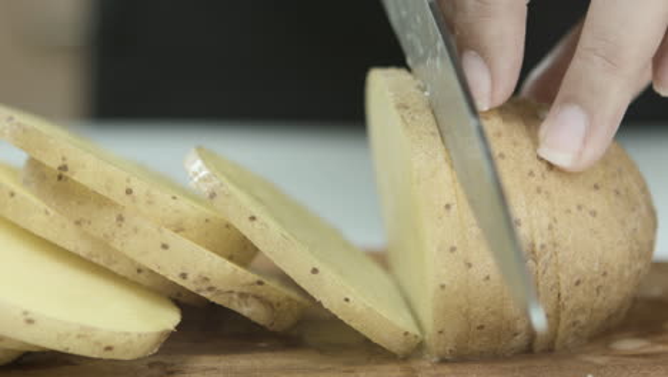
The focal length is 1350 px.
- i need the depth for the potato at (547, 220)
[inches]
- roughly 12.2 in
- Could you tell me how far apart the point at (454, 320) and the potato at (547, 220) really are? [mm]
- roughly 31 mm
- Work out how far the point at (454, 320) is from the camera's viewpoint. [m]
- roughly 0.311 m
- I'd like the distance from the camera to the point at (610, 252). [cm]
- roughly 31.6 cm
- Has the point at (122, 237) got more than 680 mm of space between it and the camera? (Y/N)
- N
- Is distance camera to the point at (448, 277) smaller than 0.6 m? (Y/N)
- Y
